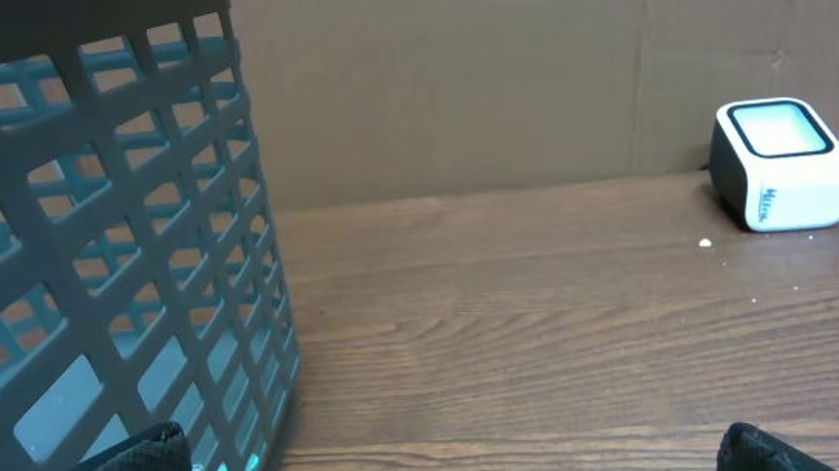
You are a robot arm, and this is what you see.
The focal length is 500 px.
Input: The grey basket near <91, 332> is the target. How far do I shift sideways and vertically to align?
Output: left: 0.093m, up: 0.000m
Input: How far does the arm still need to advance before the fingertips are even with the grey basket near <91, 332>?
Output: 0.041m
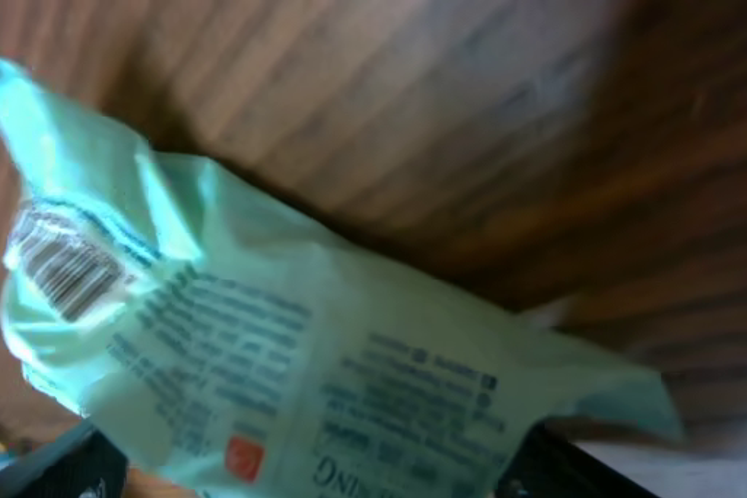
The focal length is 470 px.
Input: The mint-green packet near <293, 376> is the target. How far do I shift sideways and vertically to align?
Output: left: 0.002m, up: 0.022m
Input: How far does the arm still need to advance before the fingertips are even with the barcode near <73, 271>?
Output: 0.006m
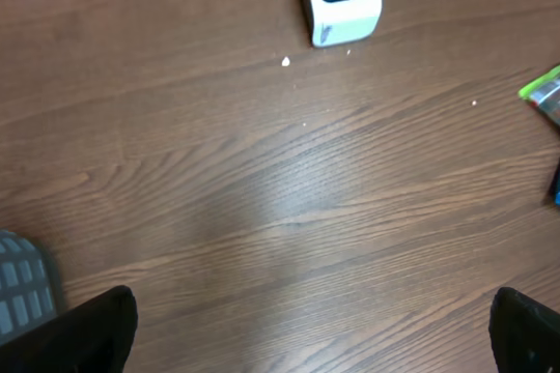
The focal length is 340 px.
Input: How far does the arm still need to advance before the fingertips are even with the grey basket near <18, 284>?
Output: 0.166m
